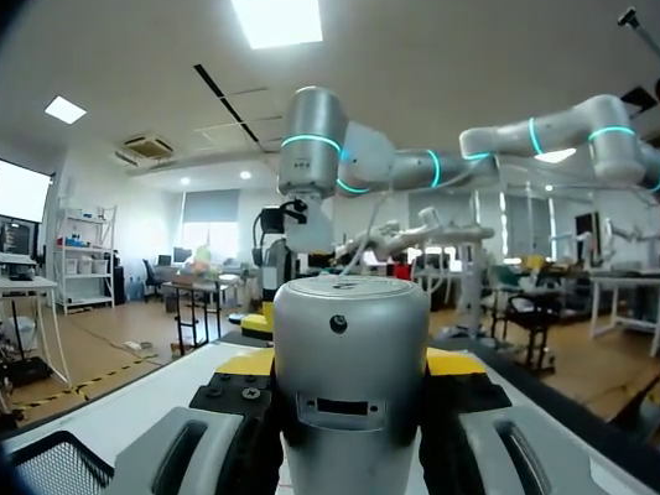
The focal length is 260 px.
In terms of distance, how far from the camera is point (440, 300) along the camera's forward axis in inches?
179.07

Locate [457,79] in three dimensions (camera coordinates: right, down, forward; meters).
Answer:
(1.169, -1.591, 1.888)

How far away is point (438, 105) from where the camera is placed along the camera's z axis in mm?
2388

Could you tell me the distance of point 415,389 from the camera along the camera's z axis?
0.073m

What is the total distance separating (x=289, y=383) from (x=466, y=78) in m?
2.715

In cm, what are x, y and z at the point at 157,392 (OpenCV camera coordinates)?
(-26.2, 21.6, 28.3)

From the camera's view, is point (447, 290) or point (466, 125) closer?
point (466, 125)

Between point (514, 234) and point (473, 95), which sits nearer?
point (473, 95)

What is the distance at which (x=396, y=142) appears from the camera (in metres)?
3.407

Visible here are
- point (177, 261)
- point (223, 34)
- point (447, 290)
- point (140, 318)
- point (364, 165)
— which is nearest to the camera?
point (364, 165)

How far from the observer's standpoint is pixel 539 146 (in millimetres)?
427

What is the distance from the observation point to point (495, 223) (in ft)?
15.548

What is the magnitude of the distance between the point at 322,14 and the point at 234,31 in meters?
0.694

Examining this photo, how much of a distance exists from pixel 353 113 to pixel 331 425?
10.250ft

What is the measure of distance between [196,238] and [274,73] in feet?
12.938

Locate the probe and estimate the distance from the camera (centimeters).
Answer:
[349,390], 6.7 centimeters

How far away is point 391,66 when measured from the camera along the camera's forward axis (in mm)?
1871

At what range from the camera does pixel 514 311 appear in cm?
207.1
